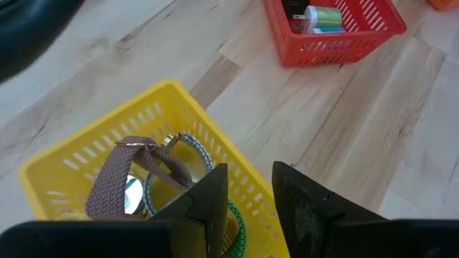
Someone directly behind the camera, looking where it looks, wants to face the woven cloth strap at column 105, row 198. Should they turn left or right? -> left
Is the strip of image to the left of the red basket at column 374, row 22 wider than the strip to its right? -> yes
